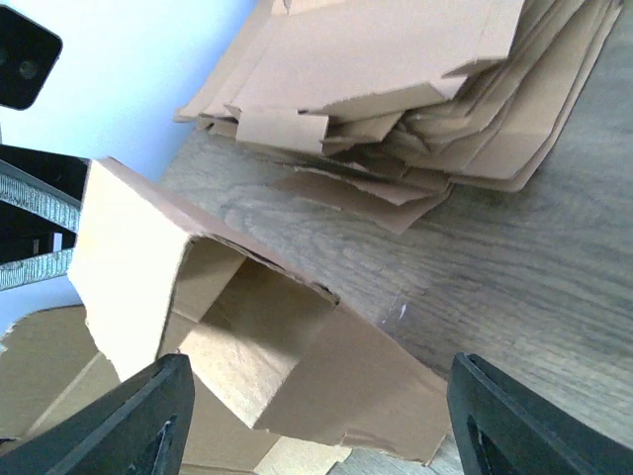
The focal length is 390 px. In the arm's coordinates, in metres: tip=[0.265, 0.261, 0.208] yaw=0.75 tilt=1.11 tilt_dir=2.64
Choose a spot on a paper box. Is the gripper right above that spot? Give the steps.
Paper box: pixel (165, 279)
Going straight down, the gripper lands at: (493, 444)
Error right in the image ≈ -0.023 m
Error up in the image ≈ 0.018 m
Image right, in the arm's axes = (cos(yaw), sin(yaw)) = (cos(0.75), sin(0.75)) = (0.732, 0.682)
Image up, in the arm's axes = (-sin(yaw), cos(yaw)) = (-0.682, 0.732)
Move = error right · image right + error up · image up = -0.023 · (0.732, 0.682) + 0.018 · (-0.682, 0.732) = (-0.029, -0.003) m
New position = tip + move = (0.265, 0.261) + (-0.029, -0.003) = (0.236, 0.258) m
Length of the move = √((-0.029)² + (-0.003)²) = 0.029 m
Lined up (within 0.02 m)? 0.029 ≥ 0.02, so no
